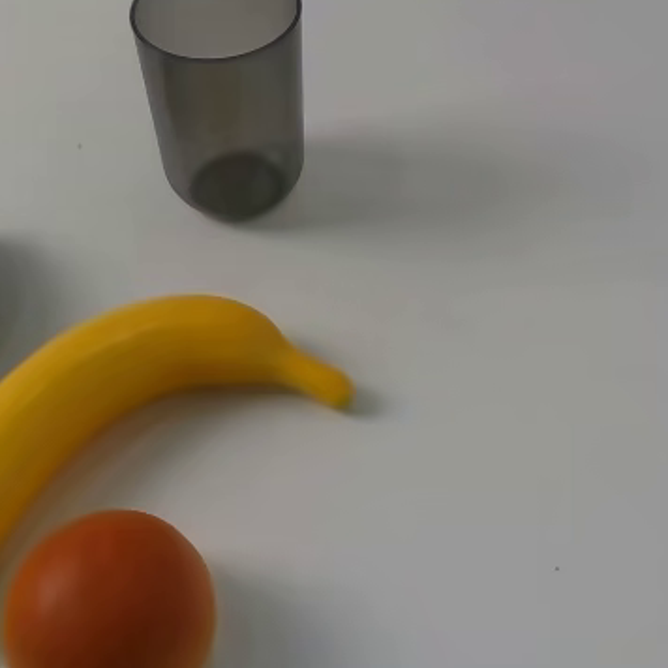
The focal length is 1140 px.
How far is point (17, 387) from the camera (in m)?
0.398
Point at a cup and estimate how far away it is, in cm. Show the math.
Position in the image: (214, 21)
Edge pixels: (146, 91), (300, 88)
Span in pixels = √((300 − 146)² + (91 − 88)²) = 154 px
Actual span ≈ 6.1 cm
Distance from the camera = focal length × actual span ÷ span in pixels = 1140 × 6.1 ÷ 154 = 45.2 cm
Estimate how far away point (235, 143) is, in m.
0.457
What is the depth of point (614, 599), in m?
0.384
